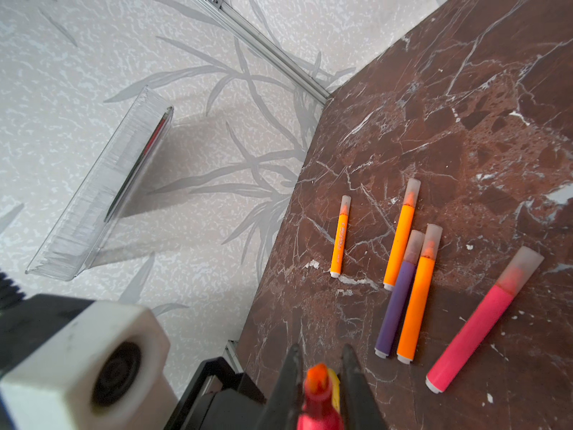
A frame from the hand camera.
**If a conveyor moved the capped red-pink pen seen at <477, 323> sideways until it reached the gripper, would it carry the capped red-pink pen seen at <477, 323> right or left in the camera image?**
left

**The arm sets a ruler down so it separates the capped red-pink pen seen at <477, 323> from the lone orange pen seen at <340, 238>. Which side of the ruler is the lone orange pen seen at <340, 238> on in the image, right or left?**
left

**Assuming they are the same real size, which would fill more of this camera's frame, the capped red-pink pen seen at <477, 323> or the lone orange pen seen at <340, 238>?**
the capped red-pink pen

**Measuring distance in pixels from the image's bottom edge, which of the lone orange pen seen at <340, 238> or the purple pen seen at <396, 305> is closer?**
the purple pen

